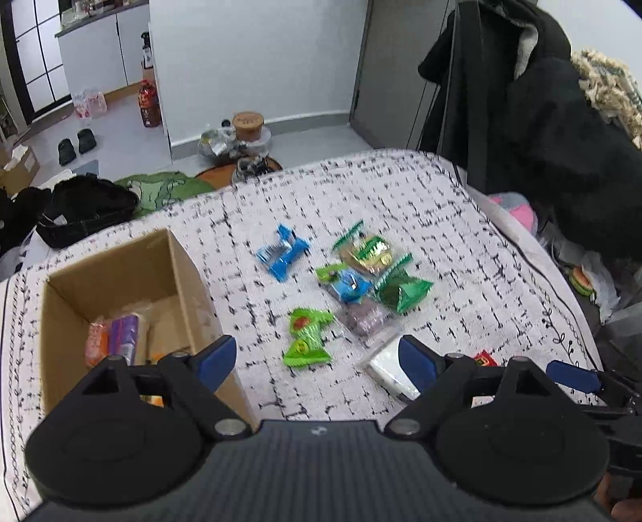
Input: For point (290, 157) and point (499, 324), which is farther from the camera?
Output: point (290, 157)
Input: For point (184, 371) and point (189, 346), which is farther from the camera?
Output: point (189, 346)
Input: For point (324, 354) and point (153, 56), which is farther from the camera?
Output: point (153, 56)
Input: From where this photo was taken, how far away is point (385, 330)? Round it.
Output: Depth: 0.31 m.
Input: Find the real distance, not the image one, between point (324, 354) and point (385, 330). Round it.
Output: About 0.08 m apart.
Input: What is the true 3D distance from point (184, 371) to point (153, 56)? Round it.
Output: Best guess: 1.30 m.
